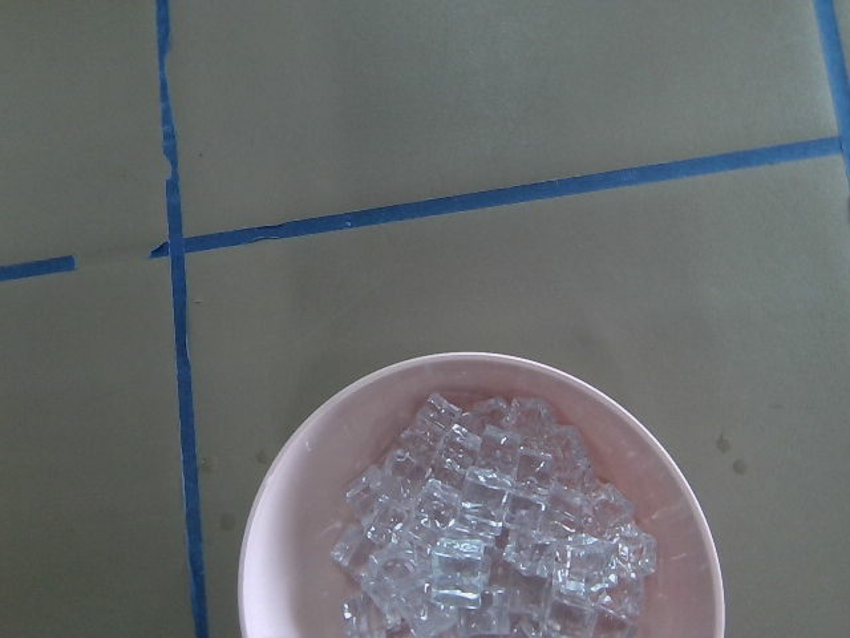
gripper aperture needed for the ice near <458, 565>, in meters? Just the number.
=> 0.028
